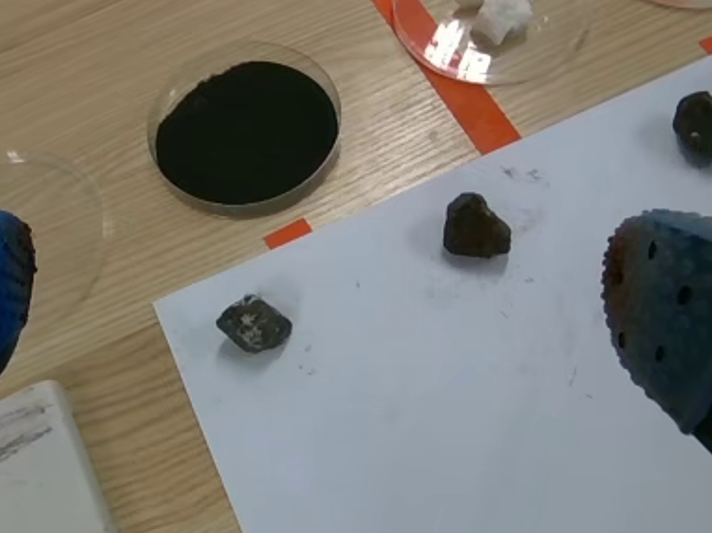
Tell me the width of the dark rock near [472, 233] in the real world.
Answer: 0.023 m
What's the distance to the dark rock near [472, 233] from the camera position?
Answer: 0.288 m
